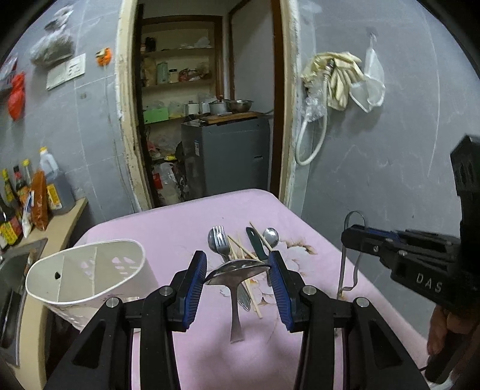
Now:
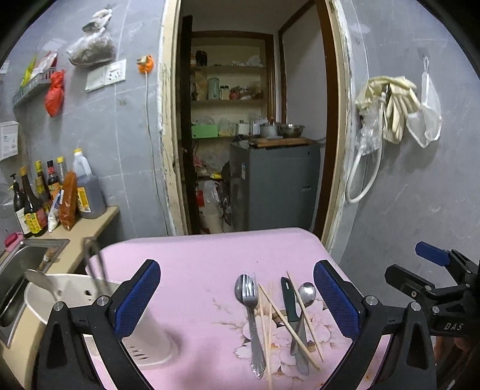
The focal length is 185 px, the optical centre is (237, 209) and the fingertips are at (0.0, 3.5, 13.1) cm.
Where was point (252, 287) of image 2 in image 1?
[222, 237]
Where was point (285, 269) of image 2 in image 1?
[248, 220]
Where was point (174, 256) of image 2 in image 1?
[148, 225]
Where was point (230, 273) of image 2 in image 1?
[200, 230]
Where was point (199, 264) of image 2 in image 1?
[171, 227]
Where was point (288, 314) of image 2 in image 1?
[258, 255]
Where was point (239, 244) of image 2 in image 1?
[203, 206]
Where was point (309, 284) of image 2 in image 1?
[271, 229]
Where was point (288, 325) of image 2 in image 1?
[260, 262]
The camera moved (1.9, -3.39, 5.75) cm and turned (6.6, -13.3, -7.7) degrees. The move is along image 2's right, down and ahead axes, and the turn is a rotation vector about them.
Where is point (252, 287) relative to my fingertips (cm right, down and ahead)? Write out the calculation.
Same point in image 1: (222, 237)
Lens distortion: too large to triangulate
Depth ≈ 29.8 cm
Right of the camera ≈ 2.6 cm
Down from the camera ≈ 13.4 cm
Offset = (right, down, depth) − fingertips = (2.6, 13.4, 29.8) − (0.0, 3.5, 13.1) = (2.6, 9.9, 16.7) cm
Between the fingers? no
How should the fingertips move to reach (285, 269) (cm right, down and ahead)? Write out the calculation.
Same point in image 1: (248, 220)
Lens distortion: too large to triangulate
Depth ≈ 34.0 cm
Right of the camera ≈ 9.4 cm
Down from the camera ≈ 11.8 cm
Offset = (right, down, depth) − fingertips = (9.4, 11.8, 34.0) − (0.0, 3.5, 13.1) = (9.4, 8.3, 20.9) cm
Between the fingers? no
